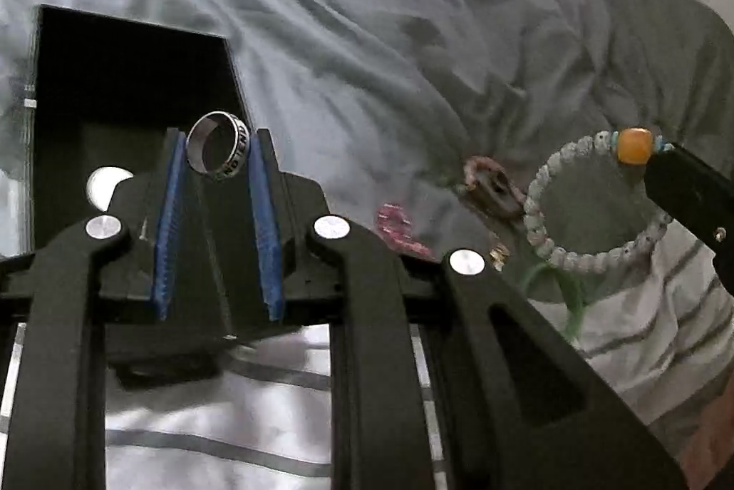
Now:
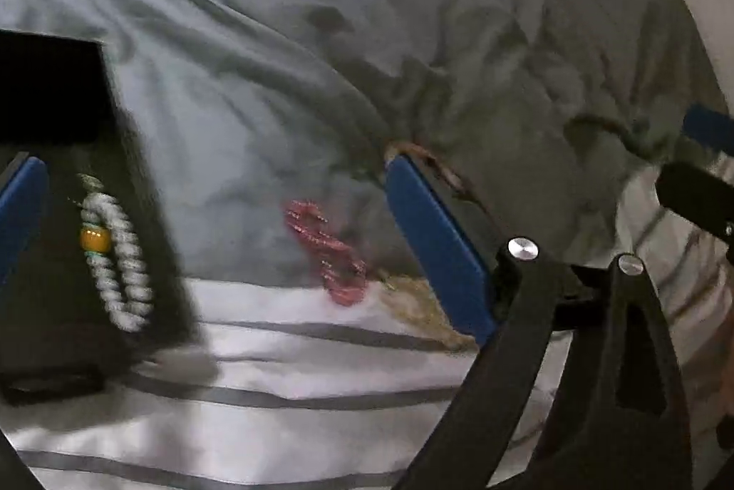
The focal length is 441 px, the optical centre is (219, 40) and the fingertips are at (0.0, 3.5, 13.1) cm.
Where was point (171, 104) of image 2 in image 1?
[277, 100]
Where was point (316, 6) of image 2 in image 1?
[412, 16]
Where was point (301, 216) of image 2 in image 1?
[388, 218]
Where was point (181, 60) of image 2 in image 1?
[285, 56]
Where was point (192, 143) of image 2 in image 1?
[296, 140]
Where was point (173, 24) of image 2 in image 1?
[280, 21]
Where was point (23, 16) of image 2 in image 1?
[135, 1]
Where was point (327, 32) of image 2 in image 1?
[421, 43]
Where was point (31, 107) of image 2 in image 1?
[147, 95]
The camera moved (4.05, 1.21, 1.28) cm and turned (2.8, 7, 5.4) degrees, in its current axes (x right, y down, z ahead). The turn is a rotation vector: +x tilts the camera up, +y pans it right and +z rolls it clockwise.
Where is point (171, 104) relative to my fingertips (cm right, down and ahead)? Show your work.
In image 1: (277, 100)
Lens distortion: small
With the camera's turn undone = (277, 100) rotated by (-2.8, -7, -5.4) degrees = (229, 118)
Shift in x = 229 - 171 = 58 px
Pixels from centre = 229 - 219 = 10 px
Depth = (focal length * move right - pixels from centre * move ahead) / shift = (441 * 4.05 - 10 * 1.28) / 58 = (1786.05 - 12.8) / 58 = 1773.25 / 58 = 30.6 cm
Right of the camera = (x - centre x) * depth / focal length = (171 - 219) * 30.6 / 441 = -3.3 cm
Down from the camera = (y - centre y) * depth / focal length = (104 - 40) * 30.6 / 441 = 4.4 cm
From the fingertips = (right, down, depth) - fingertips = (-3.3, 4.4, 30.6) - (0.0, 3.5, 13.1) = (-3.3, 0.9, 17.5) cm
Is that point where the fingertips would close? no
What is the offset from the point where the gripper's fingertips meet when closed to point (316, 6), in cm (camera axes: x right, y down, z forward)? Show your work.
In image 1: (412, 16)
Lens distortion: too large to triangulate
Depth ~ 36.4 cm
Right of the camera ~ 8.2 cm
Down from the camera ~ -2.9 cm
From the fingertips = (right, down, depth) - fingertips = (8.2, -2.9, 36.4) - (0.0, 3.5, 13.1) = (8.2, -6.4, 23.3) cm
Is that point where the fingertips would close? no
